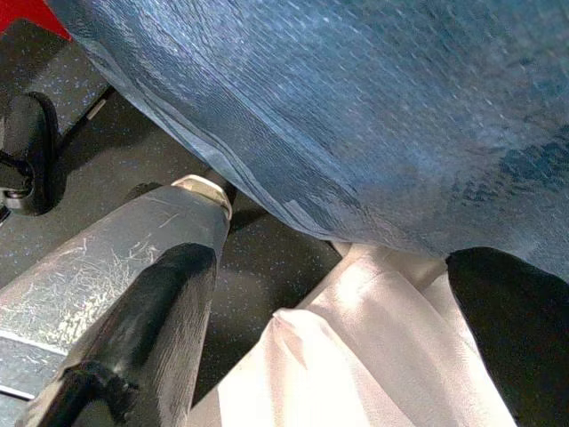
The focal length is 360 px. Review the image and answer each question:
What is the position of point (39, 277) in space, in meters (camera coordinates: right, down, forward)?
(-0.077, 0.022, 0.113)

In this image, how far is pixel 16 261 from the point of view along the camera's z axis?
1.884 ft

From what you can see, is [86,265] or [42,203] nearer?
[86,265]

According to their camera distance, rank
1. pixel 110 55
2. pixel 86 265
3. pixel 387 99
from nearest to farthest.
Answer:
pixel 387 99, pixel 86 265, pixel 110 55

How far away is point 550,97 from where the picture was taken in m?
0.06

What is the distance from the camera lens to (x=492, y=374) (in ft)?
0.27

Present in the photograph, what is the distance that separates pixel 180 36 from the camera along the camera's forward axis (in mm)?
120

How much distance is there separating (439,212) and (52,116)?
0.60 m

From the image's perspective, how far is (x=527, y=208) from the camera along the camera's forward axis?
9.5cm

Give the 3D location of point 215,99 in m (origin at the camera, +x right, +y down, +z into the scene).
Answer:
(-0.028, -0.044, 0.144)

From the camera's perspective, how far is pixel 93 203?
571 millimetres

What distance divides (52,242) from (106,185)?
0.421 feet

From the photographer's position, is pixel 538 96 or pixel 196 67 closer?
pixel 538 96

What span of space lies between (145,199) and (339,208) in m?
0.10

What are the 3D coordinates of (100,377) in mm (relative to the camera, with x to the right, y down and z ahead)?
(-28, 26, 54)

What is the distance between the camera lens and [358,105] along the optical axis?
0.296ft

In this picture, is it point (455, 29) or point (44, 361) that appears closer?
point (455, 29)

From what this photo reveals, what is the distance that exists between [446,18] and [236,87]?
0.249ft

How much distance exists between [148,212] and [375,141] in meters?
0.11

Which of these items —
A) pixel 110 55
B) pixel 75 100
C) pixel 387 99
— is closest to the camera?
pixel 387 99

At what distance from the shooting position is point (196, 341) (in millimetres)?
87

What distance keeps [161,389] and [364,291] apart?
0.24 metres

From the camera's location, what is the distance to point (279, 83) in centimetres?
10.3
